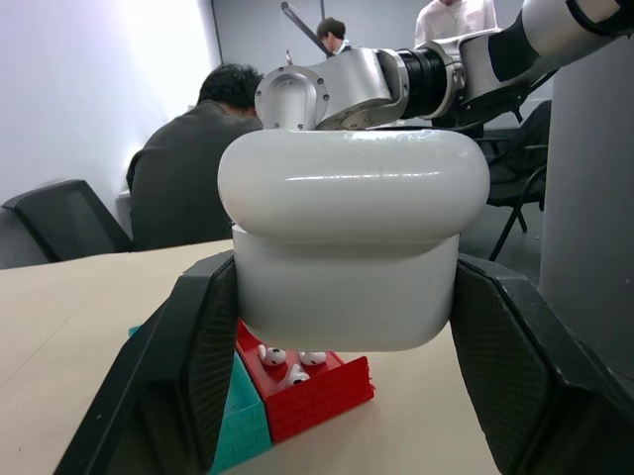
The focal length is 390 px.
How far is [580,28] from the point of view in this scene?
0.276 metres

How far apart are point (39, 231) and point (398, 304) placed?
1060mm

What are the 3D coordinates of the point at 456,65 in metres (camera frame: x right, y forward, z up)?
(0.120, 0.332, 0.150)

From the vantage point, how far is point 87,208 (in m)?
1.088

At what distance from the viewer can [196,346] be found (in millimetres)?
65

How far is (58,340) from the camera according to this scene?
1.457 ft

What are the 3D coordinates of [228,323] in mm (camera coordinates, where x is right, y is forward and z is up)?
(-19, 84, -18)

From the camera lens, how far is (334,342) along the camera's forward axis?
89mm

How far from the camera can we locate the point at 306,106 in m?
0.313

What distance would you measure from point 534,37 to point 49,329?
591 mm

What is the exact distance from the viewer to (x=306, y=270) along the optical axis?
84 mm

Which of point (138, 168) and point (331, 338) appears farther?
point (138, 168)

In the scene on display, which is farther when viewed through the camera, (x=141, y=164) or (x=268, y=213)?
(x=141, y=164)

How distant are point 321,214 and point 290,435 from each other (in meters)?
0.238

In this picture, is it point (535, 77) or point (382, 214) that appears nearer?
point (382, 214)

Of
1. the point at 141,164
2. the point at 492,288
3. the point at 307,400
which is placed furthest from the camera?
the point at 141,164

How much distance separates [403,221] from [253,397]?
0.228 meters

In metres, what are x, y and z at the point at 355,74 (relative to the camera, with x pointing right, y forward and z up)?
(0.030, 0.306, 0.130)

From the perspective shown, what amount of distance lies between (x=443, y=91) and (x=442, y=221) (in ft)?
1.002

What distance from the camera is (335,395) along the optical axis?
27.2 centimetres

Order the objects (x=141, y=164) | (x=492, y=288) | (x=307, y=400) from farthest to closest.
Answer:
(x=141, y=164) → (x=307, y=400) → (x=492, y=288)

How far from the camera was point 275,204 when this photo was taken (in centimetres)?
7.6

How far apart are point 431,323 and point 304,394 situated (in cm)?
19.5
